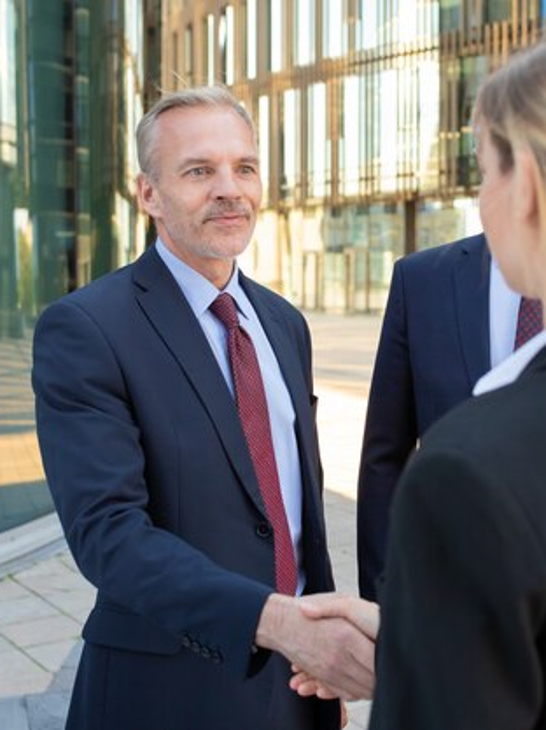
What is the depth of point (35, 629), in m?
5.266
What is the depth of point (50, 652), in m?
4.941
